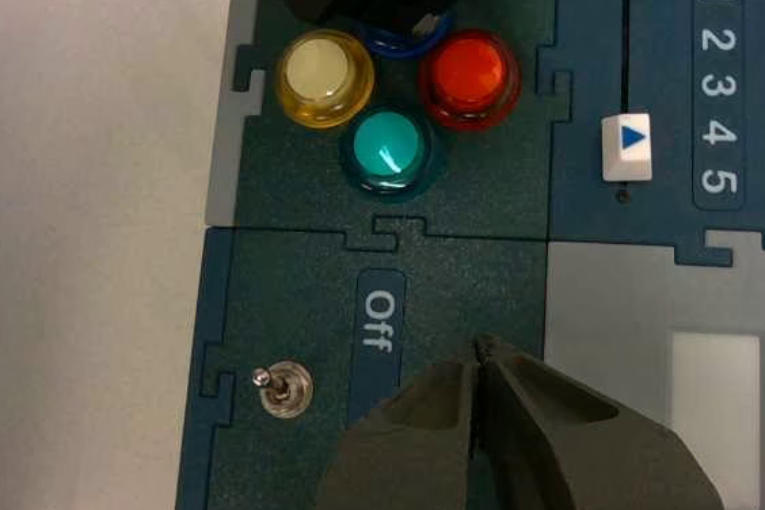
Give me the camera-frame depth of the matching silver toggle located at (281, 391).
Close to 16.8 cm.
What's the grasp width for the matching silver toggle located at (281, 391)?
Probably around 1.5 cm.
